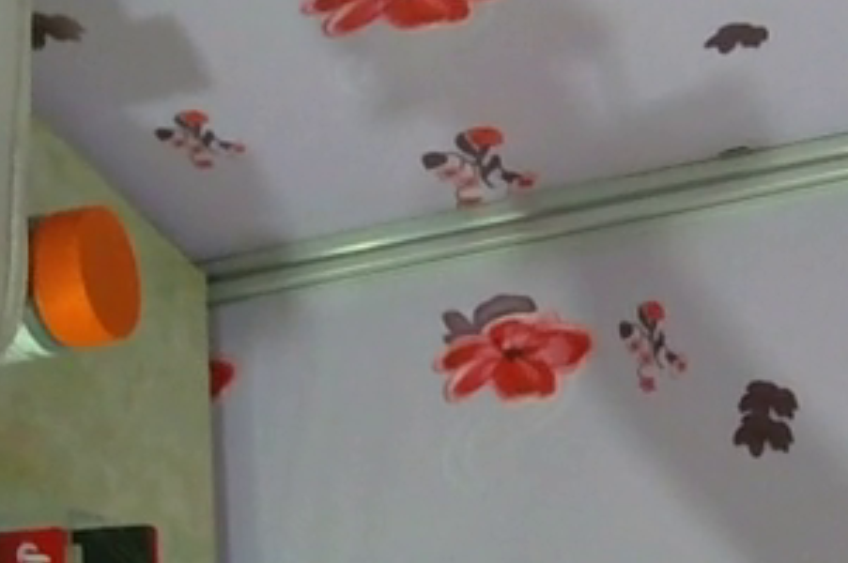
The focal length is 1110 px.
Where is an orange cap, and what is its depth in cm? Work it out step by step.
Position in the image: (83, 263)
Edge pixels: (72, 209), (95, 345)
Span in the image = √((95 − 72)² + (345 − 209)²) = 138 px
Physical span ≈ 5.0 cm
Depth = focal length × physical span / span in the image = 1110 × 5.0 / 138 = 40.2 cm
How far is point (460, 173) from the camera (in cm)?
81.3
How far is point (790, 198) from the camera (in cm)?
86.8
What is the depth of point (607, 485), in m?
0.80
